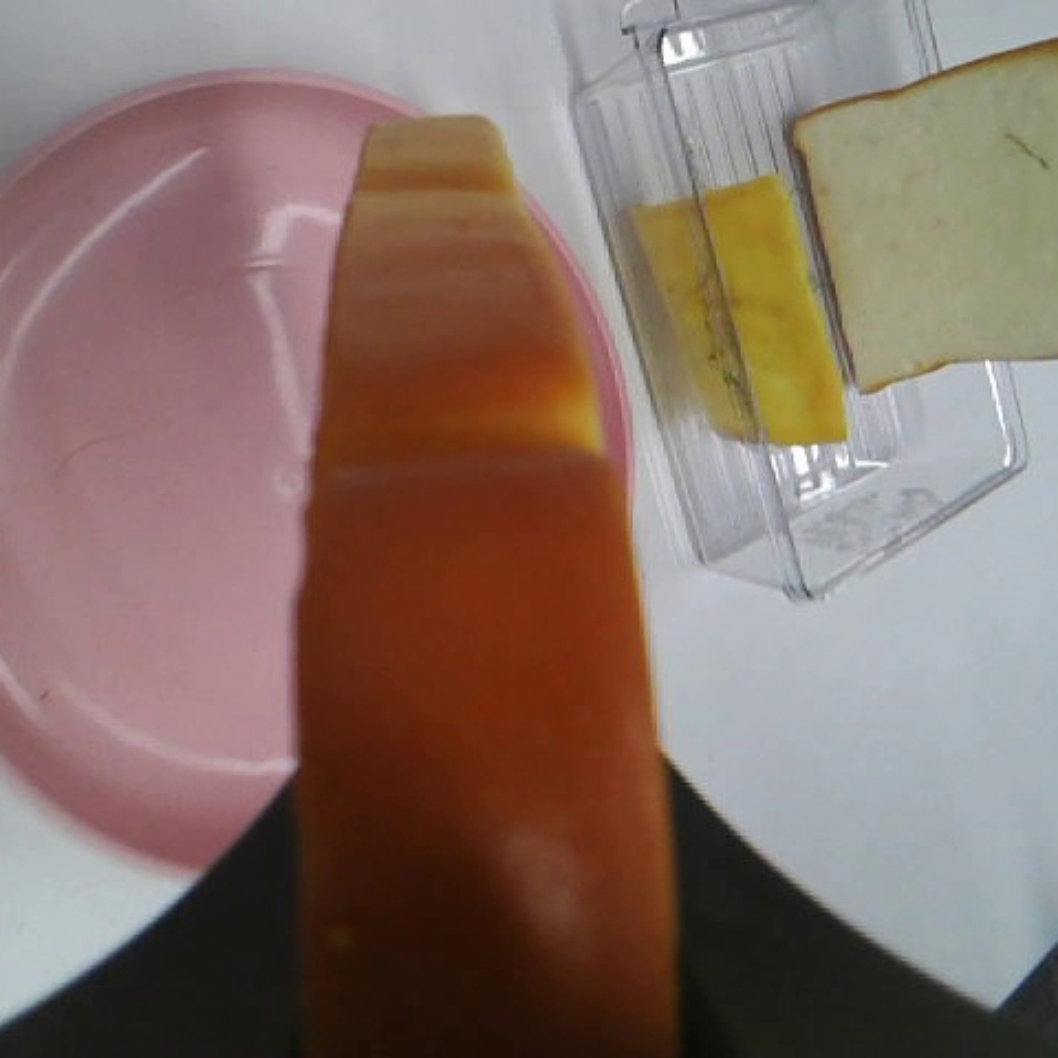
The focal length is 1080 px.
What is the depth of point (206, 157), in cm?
28.7
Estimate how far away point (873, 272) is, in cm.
41.4
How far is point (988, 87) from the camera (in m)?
0.366
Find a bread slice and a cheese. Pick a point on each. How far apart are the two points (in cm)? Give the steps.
Bread slice: pixel (999, 199), depth ≈ 37.4 cm
Cheese: pixel (794, 375), depth ≈ 32.6 cm
Gap in the image plane ≈ 10.5 cm
Depth gap = 37.4 - 32.6 = 4.8 cm
Total distance = √(gap in the image plane² + depth gap²) = √(10.5² + 4.8²) = 11.5 cm
